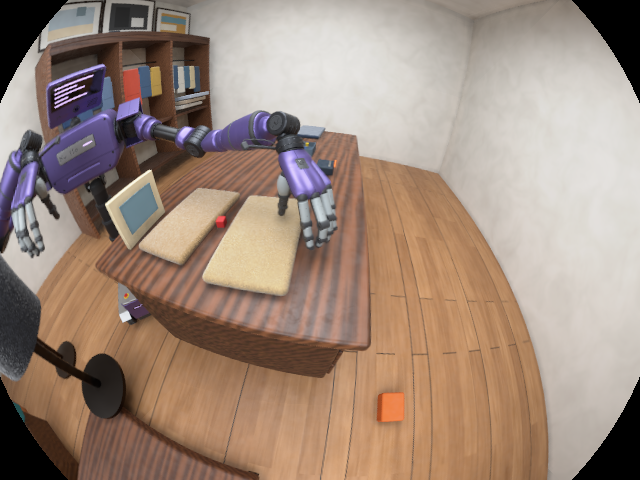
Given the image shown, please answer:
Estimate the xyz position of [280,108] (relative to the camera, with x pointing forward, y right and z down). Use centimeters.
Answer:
(344.4, -76.1, -253.2)

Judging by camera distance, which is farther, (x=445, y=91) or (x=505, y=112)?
(x=445, y=91)

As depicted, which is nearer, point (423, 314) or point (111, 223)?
point (111, 223)

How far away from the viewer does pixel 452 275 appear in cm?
173.9

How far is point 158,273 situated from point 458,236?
9.257 ft

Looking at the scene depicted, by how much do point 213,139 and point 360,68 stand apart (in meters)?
3.530

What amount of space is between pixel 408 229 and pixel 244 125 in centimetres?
206.6

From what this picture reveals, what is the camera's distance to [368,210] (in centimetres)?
241.8

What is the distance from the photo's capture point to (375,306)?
1.465 meters

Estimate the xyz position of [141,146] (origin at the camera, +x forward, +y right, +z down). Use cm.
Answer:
(244.0, -309.3, -162.0)

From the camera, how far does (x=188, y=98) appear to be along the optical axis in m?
2.446

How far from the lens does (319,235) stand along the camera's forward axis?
605 millimetres

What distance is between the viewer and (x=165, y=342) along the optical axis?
1.046 meters

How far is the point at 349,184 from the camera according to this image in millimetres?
1077

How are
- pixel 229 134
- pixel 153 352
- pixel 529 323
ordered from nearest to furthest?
pixel 229 134
pixel 153 352
pixel 529 323

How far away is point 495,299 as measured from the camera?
4.987 ft

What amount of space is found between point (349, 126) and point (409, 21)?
8.179 feet

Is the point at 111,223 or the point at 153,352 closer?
the point at 111,223

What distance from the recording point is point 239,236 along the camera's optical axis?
0.658 meters

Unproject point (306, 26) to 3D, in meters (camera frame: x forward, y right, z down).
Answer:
(2.297, -0.236, -3.732)

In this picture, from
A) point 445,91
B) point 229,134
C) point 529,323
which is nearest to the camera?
point 229,134

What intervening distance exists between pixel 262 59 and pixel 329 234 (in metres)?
4.113

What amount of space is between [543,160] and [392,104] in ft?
9.047
